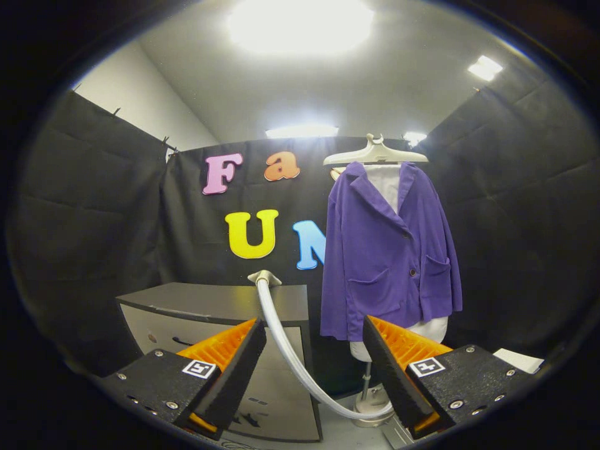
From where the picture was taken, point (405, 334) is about 0.096m away.
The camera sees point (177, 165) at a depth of 1.236m.
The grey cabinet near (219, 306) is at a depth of 0.425m.
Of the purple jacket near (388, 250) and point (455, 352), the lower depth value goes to point (455, 352).
